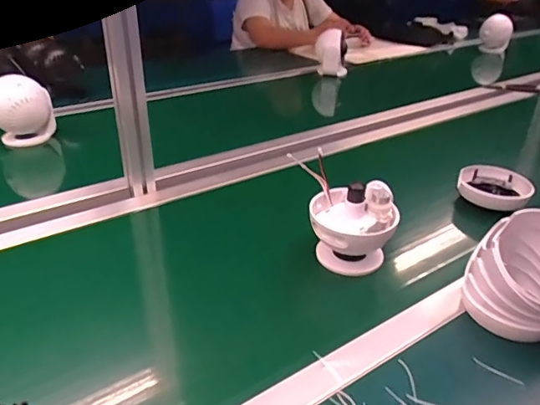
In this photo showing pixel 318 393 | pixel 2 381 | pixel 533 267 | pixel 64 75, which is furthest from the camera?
pixel 64 75

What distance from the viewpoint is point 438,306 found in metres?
0.589

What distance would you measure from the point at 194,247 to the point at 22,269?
36.9 centimetres

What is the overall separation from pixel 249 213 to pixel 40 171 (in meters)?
0.495

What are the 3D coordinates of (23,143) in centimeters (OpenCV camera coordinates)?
(-53.1, -12.7, 102.6)

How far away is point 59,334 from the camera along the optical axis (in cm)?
104.5

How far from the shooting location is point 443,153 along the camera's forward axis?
1309 millimetres

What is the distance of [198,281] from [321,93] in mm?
836

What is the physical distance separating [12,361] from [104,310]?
20.7cm

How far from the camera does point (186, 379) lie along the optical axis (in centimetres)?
100.6

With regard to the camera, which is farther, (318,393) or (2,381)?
(2,381)

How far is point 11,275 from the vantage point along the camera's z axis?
99.9 cm

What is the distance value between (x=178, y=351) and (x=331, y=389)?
0.622 meters

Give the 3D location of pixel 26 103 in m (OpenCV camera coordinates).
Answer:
(-0.487, -0.198, 0.950)

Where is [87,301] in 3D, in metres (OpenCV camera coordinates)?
(-0.405, 0.220, 1.055)

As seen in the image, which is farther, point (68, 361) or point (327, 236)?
point (68, 361)

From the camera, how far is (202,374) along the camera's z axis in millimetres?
999

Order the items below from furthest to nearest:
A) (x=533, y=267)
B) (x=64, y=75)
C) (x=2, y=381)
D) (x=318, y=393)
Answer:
(x=64, y=75) → (x=2, y=381) → (x=533, y=267) → (x=318, y=393)

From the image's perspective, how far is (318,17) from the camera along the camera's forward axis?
2137 mm

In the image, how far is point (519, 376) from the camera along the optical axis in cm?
49.9

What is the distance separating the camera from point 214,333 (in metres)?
0.993

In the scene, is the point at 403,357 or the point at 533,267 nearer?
the point at 403,357

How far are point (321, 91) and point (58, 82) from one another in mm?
791
